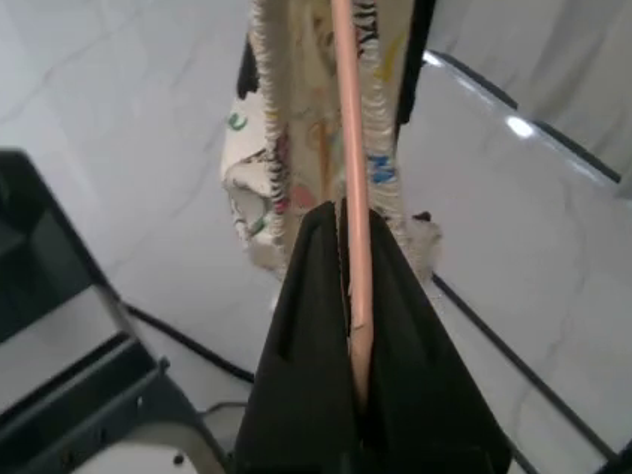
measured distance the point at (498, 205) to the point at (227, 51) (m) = 1.16
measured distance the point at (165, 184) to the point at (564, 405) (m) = 1.21
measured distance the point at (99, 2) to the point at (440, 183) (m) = 1.69
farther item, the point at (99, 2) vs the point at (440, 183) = point at (99, 2)
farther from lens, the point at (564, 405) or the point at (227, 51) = point at (227, 51)
